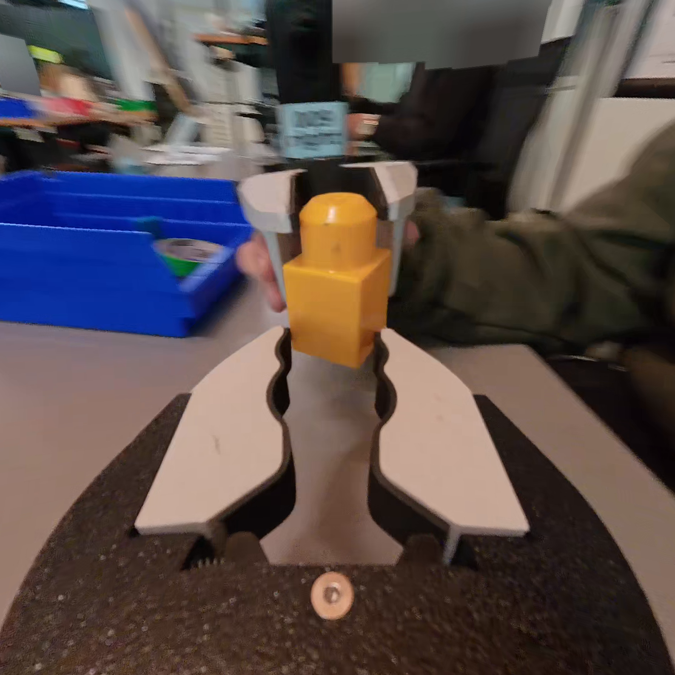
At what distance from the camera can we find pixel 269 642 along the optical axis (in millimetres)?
42

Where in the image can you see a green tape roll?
[187,257]

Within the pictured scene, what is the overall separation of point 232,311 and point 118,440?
0.588 feet

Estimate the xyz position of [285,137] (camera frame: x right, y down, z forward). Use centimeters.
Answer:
(-3.4, -12.8, 23.1)

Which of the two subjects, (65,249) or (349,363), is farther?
(65,249)

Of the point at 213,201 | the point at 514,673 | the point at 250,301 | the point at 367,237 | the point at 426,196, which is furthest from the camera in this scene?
the point at 213,201

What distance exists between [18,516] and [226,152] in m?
1.422

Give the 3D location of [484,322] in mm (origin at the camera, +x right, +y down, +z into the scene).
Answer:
(136, -12, 320)

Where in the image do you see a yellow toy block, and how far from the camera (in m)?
(337, 301), 0.118 m

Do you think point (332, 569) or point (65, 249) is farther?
point (65, 249)

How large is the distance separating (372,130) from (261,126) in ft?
5.921

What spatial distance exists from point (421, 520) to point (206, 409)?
57 mm

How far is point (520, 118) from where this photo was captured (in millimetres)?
1130

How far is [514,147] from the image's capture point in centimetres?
113.7

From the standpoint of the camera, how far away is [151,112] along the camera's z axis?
150.20 inches

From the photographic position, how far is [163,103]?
144.64 inches

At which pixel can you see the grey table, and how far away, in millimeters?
[15,438], 224 millimeters

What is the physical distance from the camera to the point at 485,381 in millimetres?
284

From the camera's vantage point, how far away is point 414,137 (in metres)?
1.098

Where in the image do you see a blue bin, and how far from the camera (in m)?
(59, 261), 0.285 m

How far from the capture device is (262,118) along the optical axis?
258.3 centimetres
